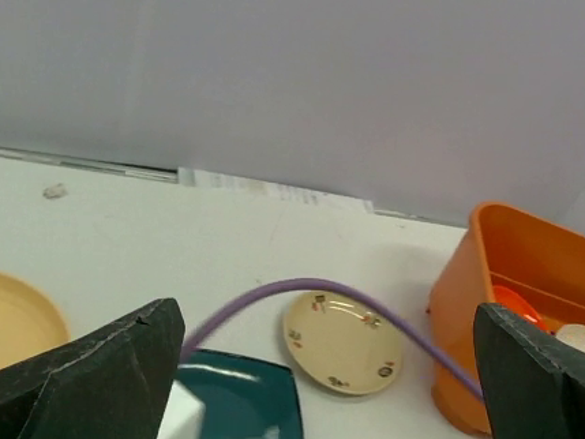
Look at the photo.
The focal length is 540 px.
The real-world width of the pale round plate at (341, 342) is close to 15.0 cm.
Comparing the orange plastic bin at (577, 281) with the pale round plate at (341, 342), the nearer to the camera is the pale round plate.
